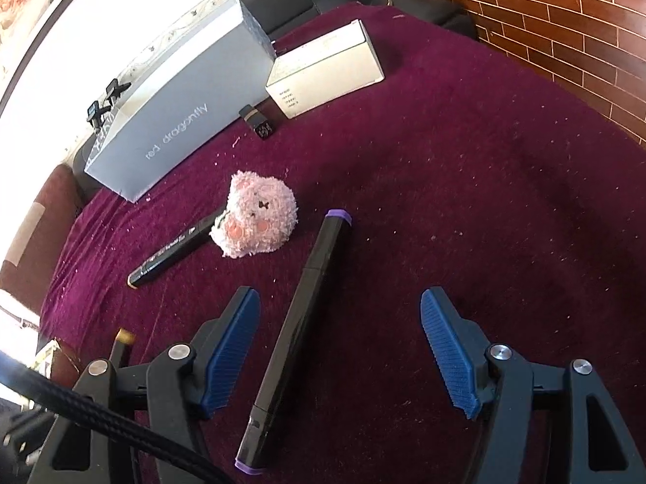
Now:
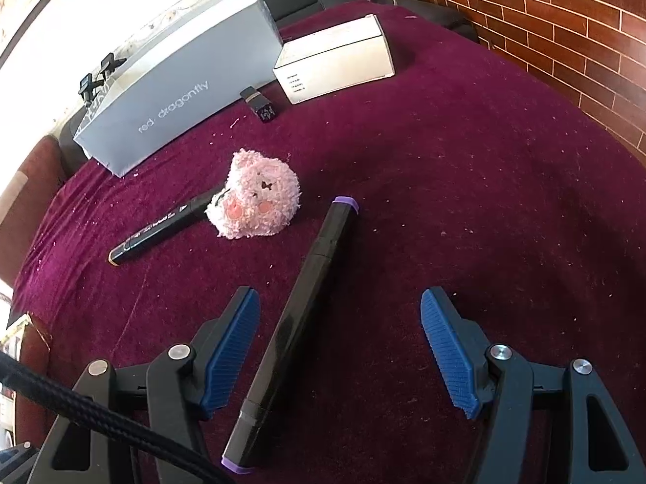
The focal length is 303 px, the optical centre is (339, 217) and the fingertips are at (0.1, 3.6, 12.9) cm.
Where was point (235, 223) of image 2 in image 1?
[236, 243]
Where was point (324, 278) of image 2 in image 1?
[320, 290]
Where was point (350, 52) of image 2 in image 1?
[338, 62]
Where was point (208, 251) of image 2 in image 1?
[218, 269]
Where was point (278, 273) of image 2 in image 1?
[280, 286]
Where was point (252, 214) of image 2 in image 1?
[251, 233]
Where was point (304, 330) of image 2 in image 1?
[304, 338]
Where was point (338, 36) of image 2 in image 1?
[326, 47]
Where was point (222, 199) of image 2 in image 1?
[223, 221]
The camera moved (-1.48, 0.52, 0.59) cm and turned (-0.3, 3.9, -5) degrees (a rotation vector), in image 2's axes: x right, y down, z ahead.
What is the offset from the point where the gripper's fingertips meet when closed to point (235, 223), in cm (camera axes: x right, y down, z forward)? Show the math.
In image 1: (236, 243)
Lens distortion: small
With the camera's turn undone = (236, 243) rotated by (0.3, -3.9, 5) degrees = (211, 232)
Parallax in x = 211 - 235 = -24 px
Pixels from centre = 211 - 339 = -128 px
Depth = (focal length × move right - pixels from centre × move ahead) / parallax = (303 × (-1.48) - (-128) × 0.59) / (-24) = (-448.44 - (-75.52)) / (-24) = -372.92 / (-24) = 15.5 cm
Right of the camera ≈ -5.5 cm
Down from the camera ≈ 0.3 cm
From the fingertips = (right, down, depth) - fingertips = (-5.5, 0.3, 15.5) - (0.1, 3.6, 12.9) = (-5.6, -3.3, 2.6) cm
If I closed now, would that point be between the fingertips? no
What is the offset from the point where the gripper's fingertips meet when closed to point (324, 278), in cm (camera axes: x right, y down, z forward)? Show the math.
In image 1: (320, 290)
Lens distortion: small
With the camera's turn undone = (320, 290) rotated by (0.3, -3.9, 5) degrees = (293, 286)
Parallax in x = 293 - 324 = -31 px
Pixels from centre = 293 - 339 = -46 px
Depth = (focal length × move right - pixels from centre × move ahead) / parallax = (303 × (-1.48) - (-46) × 0.59) / (-31) = (-448.44 - (-27.14)) / (-31) = -421.3 / (-31) = 13.6 cm
Right of the camera = (x - centre x) × depth / focal length = (324 - 339) × 13.6 / 303 = -0.7 cm
Down from the camera = (y - centre y) × depth / focal length = (278 - 217) × 13.6 / 303 = 2.7 cm
From the fingertips = (right, down, depth) - fingertips = (-0.7, 2.7, 13.6) - (0.1, 3.6, 12.9) = (-0.8, -0.9, 0.7) cm
If I closed now, would that point be between the fingertips? maybe
